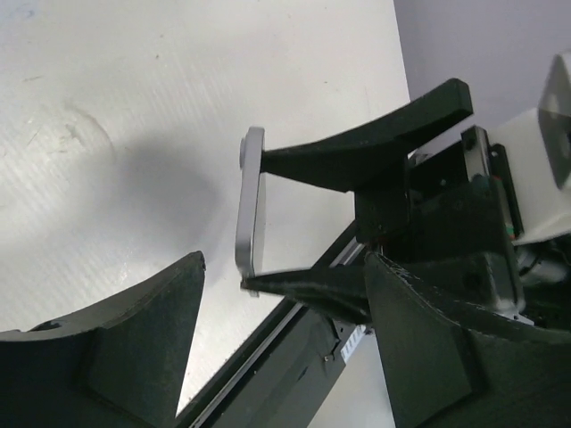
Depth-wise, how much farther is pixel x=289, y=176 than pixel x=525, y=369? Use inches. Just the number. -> 6.9
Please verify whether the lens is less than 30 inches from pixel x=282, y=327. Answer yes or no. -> Yes.
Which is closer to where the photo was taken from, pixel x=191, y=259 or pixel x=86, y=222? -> pixel x=191, y=259
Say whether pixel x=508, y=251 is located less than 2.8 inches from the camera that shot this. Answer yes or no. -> No.
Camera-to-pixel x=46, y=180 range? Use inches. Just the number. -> 8.3
